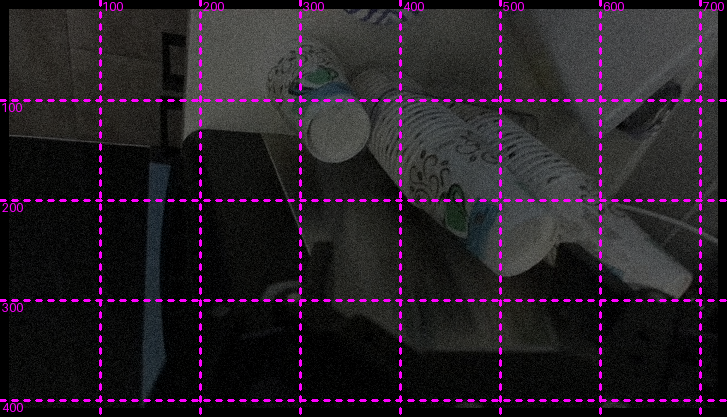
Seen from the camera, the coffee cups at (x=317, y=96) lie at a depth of 348 mm.
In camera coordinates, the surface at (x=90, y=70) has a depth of 1153 mm.
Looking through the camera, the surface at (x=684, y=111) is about 568 mm away.
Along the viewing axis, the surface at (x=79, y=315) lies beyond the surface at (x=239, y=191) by 1216 mm.
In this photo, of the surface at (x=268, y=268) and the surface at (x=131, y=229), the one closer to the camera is the surface at (x=268, y=268).
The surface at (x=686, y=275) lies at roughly 316 mm from the camera.
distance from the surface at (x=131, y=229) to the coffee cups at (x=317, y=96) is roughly 1434 mm
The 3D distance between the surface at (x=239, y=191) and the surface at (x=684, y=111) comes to 602 mm.
